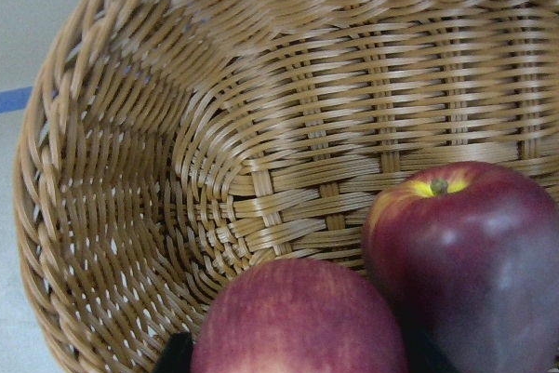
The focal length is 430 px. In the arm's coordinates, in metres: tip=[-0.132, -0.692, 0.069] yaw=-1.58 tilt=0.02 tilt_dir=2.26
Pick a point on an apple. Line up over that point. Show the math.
Apple: at (299, 338)
Spot straight below the gripper: (289, 290)
Error right in the picture ≈ 0.000 m
Error up in the picture ≈ 0.020 m, after correcting for the viewing angle (in raw pixels, the point is below the landing spot)
Picture right, in the arm's axes = (cos(yaw), sin(yaw)) = (cos(-1.58), sin(-1.58)) = (-0.009, -1.000)
Picture up, in the arm's axes = (-sin(yaw), cos(yaw)) = (1.000, -0.009)
Move = error right · picture right + error up · picture up = 0.000 · (-0.009, -1.000) + 0.020 · (1.000, -0.009) = (0.020, 0.000) m
New position = tip + move = (-0.132, -0.692) + (0.020, 0.000) = (-0.112, -0.692) m
Distance to move = √(0.020² + 0.000²) = 0.02000 m
Lined up before the move (within 0.02 m)? 0.02000 ≥ 0.02, so no
